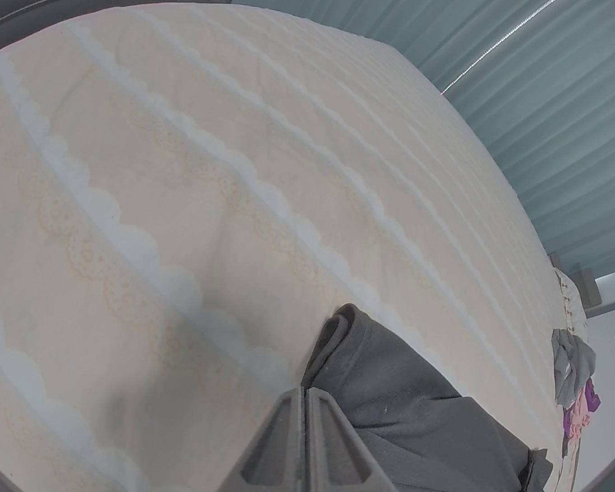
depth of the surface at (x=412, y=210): 9.2 inches
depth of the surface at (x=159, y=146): 4.8 inches
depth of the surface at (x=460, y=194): 13.6 inches
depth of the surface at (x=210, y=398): 3.3 inches
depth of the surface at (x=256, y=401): 3.7 inches
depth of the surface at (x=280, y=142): 6.9 inches
